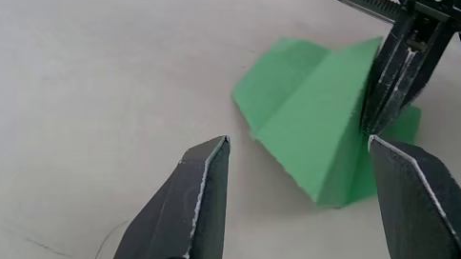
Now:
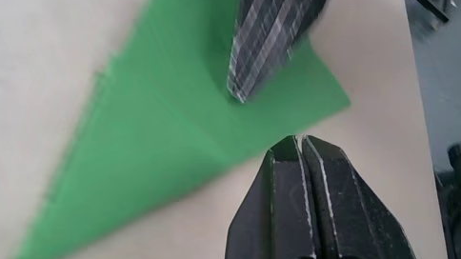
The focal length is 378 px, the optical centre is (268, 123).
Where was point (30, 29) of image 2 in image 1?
hidden
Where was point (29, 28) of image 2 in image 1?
hidden
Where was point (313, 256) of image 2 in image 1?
on the gripper
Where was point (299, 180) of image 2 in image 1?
on the gripper
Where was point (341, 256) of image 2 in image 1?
on the gripper
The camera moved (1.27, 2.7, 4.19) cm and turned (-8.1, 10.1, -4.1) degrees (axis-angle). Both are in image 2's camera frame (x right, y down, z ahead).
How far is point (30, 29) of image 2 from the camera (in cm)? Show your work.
Match in image 1: hidden, so can't triangulate
Estimated depth ≈ 12.5 cm
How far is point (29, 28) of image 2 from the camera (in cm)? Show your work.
Match in image 1: hidden, so can't triangulate
Estimated depth ≈ 12.5 cm
